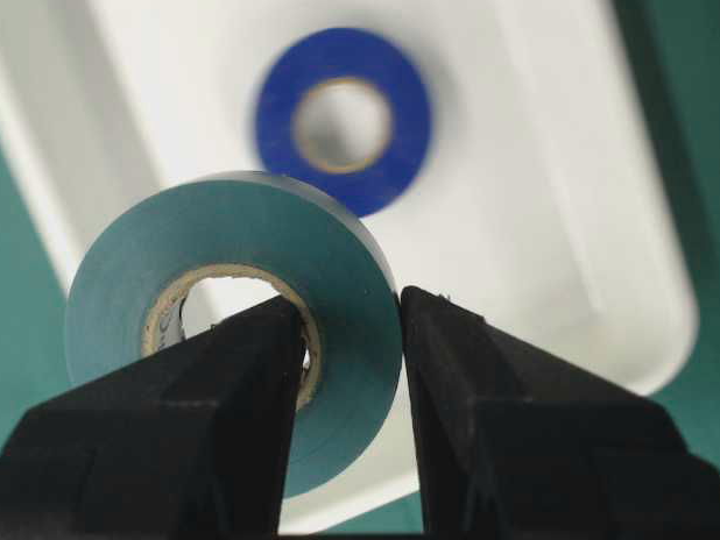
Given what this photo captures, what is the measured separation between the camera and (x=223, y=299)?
1.057 feet

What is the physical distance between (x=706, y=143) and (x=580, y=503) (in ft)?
0.965

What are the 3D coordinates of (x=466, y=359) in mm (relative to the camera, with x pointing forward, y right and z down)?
(106, 15, 12)

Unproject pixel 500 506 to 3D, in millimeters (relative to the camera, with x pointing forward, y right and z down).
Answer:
(78, 15, 25)

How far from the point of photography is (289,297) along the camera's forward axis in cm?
14.5

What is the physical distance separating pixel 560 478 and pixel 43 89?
26.1 centimetres

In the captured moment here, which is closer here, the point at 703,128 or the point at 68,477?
the point at 68,477

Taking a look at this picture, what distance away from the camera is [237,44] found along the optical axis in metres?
0.306

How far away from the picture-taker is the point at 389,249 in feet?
1.068

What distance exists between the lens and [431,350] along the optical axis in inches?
4.79

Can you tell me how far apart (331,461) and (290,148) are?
0.555 ft

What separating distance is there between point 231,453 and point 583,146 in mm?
254

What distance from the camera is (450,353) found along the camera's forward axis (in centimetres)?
10.9

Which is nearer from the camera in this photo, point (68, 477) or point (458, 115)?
point (68, 477)

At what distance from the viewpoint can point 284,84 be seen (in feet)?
0.962

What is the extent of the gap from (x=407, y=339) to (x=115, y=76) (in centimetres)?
21.0

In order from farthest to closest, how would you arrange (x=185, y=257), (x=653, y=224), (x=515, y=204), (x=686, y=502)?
(x=515, y=204) > (x=653, y=224) > (x=185, y=257) > (x=686, y=502)

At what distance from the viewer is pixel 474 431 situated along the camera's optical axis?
3.58 inches

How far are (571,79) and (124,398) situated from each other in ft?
0.842

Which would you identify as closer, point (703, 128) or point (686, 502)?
point (686, 502)

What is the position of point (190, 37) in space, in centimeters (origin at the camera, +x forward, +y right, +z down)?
(30.4, -6.8, -9.3)

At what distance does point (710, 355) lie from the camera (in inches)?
13.67

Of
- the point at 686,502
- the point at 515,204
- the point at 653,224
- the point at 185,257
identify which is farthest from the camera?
the point at 515,204
